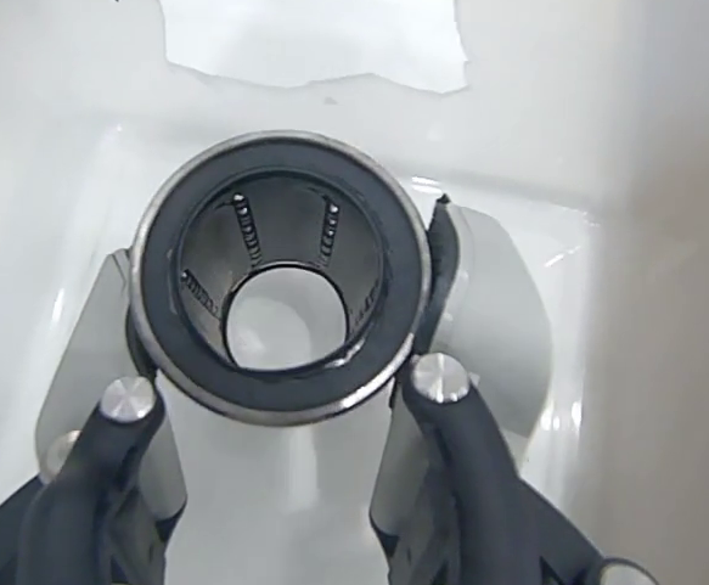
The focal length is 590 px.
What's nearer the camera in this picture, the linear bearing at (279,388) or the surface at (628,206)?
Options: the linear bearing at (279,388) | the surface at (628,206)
the linear bearing at (279,388)

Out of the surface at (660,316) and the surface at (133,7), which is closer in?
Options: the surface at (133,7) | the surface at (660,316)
the surface at (133,7)

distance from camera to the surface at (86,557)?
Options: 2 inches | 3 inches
3 inches

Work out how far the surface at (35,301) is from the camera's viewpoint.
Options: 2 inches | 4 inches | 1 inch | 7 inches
7 inches

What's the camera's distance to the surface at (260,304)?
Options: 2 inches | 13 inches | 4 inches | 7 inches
7 inches

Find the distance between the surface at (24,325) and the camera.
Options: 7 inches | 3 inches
7 inches

